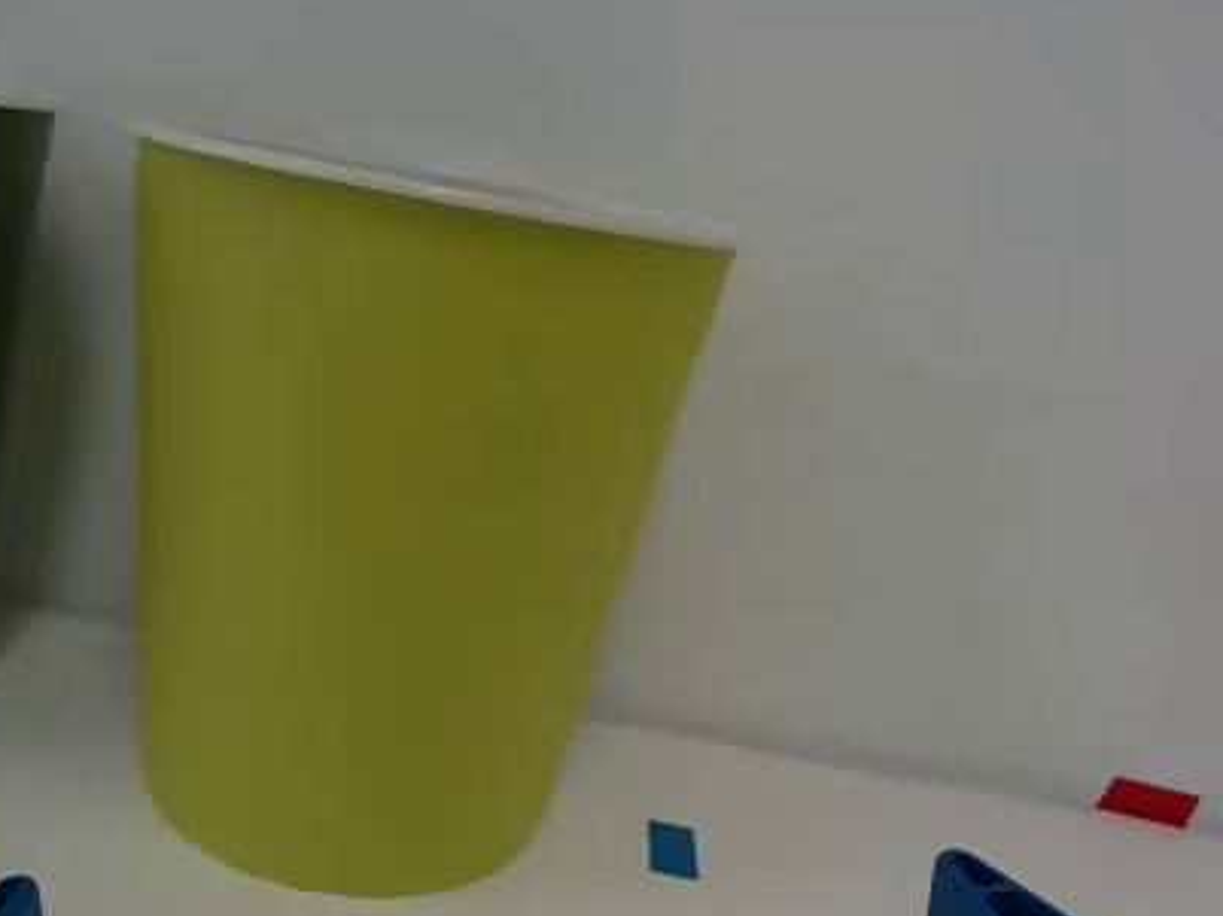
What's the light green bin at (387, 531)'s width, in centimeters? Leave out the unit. 16.4
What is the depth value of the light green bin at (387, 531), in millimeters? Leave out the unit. 349
